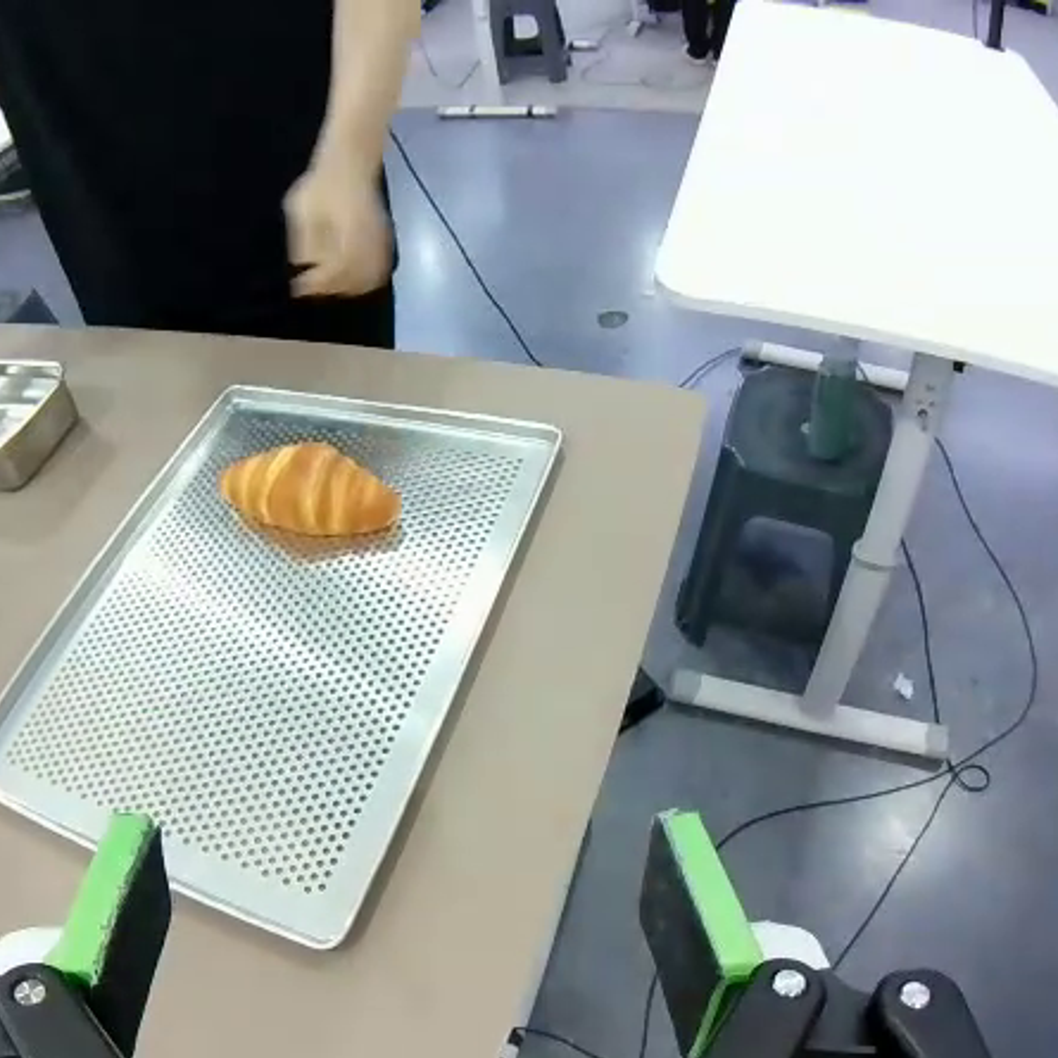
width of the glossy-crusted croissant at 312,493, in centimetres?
7.1 centimetres
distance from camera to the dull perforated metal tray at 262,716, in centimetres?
53.3 centimetres
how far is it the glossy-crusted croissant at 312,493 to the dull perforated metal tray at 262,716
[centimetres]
16.0 centimetres
